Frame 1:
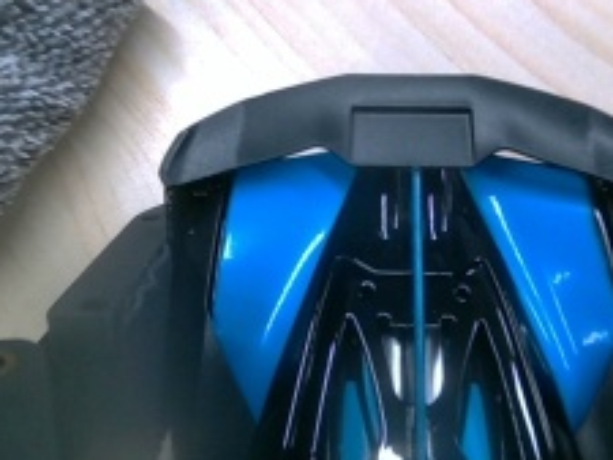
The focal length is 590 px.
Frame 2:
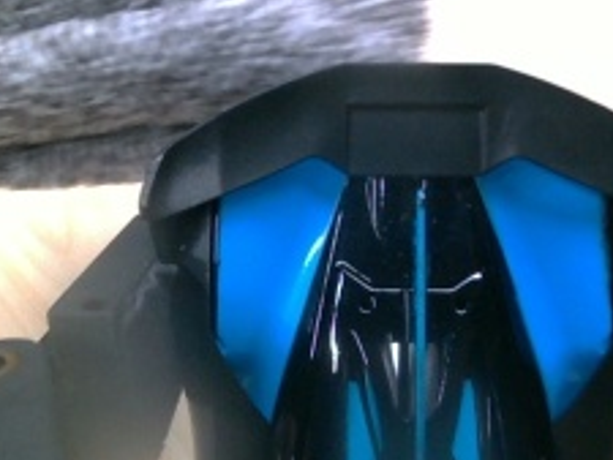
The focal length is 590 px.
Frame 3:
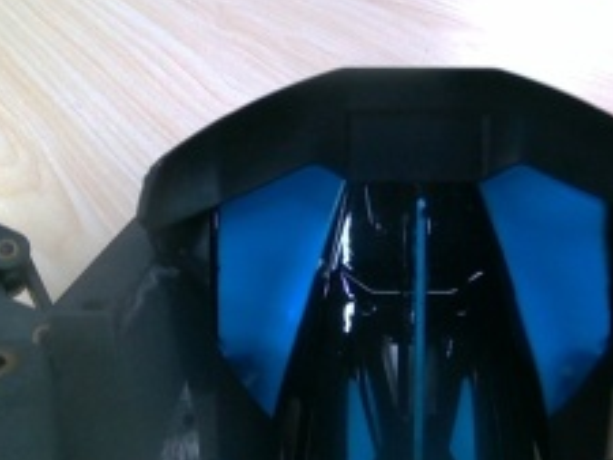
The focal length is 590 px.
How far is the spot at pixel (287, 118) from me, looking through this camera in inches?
2.7 inches.
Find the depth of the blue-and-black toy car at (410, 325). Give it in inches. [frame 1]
Depth: 2.6 inches.
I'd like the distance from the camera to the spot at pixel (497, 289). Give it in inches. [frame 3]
Roughly 3.2 inches from the viewpoint.
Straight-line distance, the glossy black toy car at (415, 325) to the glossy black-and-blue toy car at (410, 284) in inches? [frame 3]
Estimated: 0.2 inches.
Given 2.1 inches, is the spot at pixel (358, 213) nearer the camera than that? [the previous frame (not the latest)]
nope
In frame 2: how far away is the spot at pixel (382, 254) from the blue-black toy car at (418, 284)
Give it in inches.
approx 0.2 inches
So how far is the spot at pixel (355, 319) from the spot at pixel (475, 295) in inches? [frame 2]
roughly 0.6 inches
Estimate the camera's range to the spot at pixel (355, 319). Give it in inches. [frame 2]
Maybe 3.0 inches.
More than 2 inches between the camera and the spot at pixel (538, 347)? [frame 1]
yep
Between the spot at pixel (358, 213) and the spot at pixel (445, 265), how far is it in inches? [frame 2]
0.5 inches or so.
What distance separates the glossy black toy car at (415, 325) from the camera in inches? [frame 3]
Roughly 3.3 inches from the viewpoint.
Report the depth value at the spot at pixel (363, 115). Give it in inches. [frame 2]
Estimated at 2.8 inches.
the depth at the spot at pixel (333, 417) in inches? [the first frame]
About 2.6 inches from the camera.
